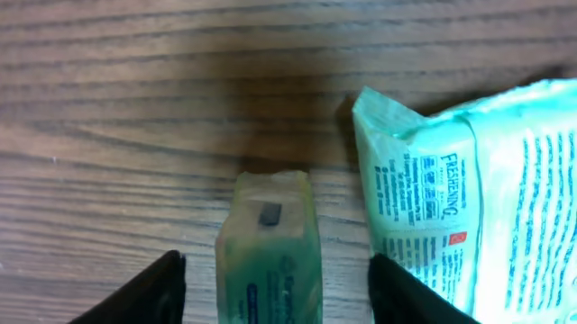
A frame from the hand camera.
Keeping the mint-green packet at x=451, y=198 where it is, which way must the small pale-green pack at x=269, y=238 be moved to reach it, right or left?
right
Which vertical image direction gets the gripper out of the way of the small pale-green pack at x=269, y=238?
down
